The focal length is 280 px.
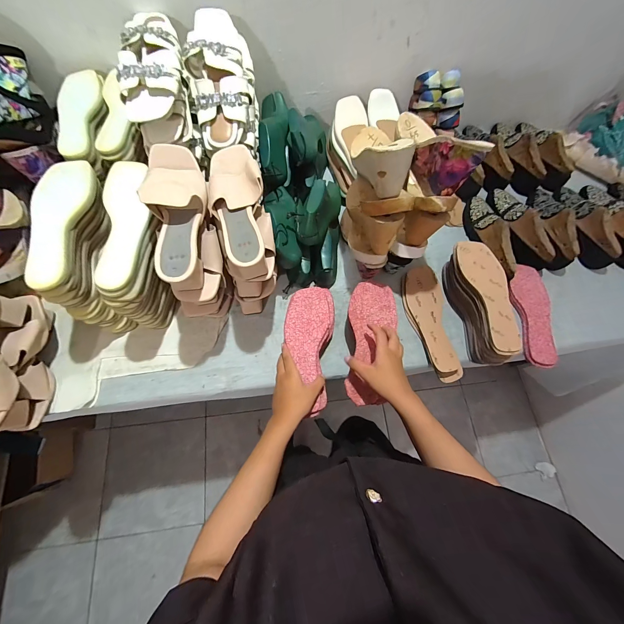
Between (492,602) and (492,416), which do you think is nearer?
(492,602)

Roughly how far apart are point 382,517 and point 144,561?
1.326m

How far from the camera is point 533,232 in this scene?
0.663 meters

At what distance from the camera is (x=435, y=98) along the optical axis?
64.6 cm

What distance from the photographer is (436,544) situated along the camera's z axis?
213 mm

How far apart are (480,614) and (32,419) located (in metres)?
0.694

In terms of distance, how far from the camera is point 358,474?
0.901ft

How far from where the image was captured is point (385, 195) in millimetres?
452

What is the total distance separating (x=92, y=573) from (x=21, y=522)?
320 mm

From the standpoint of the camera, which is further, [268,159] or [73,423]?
[73,423]

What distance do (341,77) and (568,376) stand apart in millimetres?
1204

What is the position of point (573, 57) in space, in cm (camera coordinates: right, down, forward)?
(65.0, -63.5, 69.2)

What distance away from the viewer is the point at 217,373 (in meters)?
0.576

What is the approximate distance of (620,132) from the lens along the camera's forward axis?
2.345 ft

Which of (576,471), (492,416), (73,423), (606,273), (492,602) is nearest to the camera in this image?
(492,602)

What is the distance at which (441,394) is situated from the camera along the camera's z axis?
1.344m

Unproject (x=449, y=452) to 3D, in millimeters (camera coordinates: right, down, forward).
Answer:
(192, 196, 386)

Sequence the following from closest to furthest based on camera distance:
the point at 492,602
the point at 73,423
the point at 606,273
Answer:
the point at 492,602 < the point at 606,273 < the point at 73,423

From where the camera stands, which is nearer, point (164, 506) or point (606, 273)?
point (606, 273)

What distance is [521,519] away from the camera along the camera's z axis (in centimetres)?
22.1

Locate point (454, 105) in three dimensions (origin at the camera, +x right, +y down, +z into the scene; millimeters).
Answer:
(339, -490, 660)

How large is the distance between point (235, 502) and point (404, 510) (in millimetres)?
225

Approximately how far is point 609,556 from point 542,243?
65.5 centimetres
